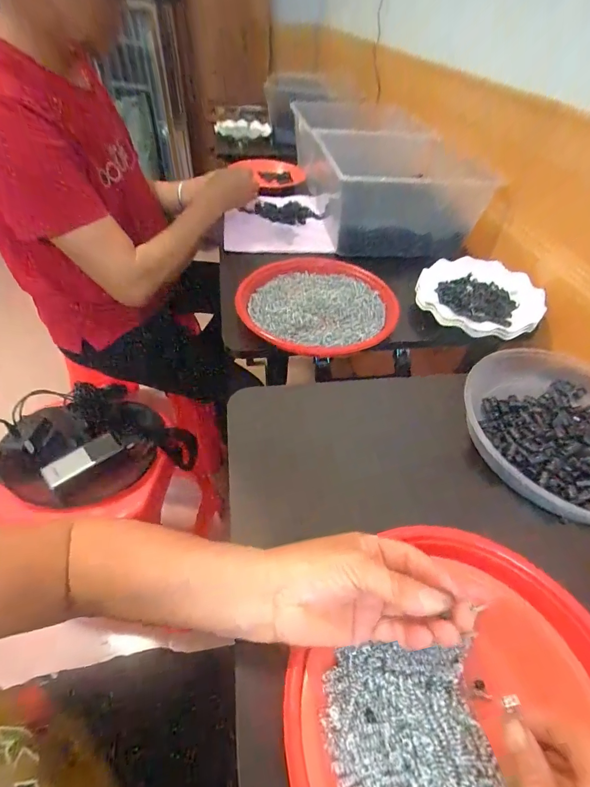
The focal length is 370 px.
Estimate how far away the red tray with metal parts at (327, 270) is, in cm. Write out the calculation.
Opposite edges: (235, 307), (399, 307)
Real span ≈ 25.4 cm
Span in the image = 399 - 235 = 164 px
Depth = focal length × real span / span in the image = 370 × 25.4 / 164 = 57.3 cm
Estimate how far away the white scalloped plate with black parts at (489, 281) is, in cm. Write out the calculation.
Opposite edges: (419, 274), (541, 320)
Real span ≈ 20.6 cm
Span in the image = √((541 - 419)² + (320 - 274)²) = 130 px
Depth = focal length × real span / span in the image = 370 × 20.6 / 130 = 58.6 cm
